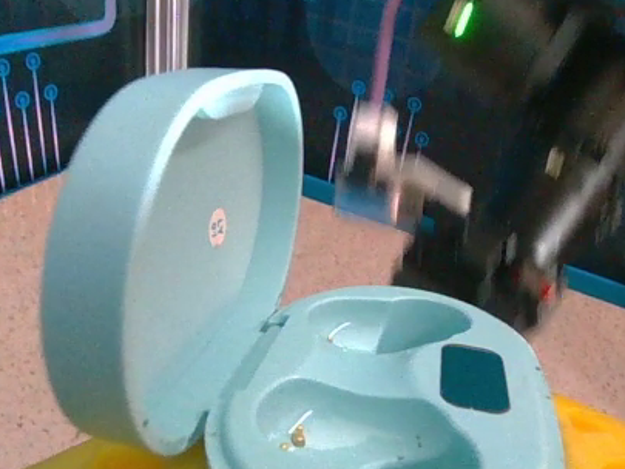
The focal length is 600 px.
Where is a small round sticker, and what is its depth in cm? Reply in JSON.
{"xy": [218, 222], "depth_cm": 8.7}
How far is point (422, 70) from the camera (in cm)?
69.3
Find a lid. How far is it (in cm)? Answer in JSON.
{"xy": [173, 230], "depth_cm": 7.3}
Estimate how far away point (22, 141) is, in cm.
65.4
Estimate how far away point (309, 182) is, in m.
0.796
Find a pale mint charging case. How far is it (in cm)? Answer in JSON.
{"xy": [375, 428], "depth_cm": 6.7}
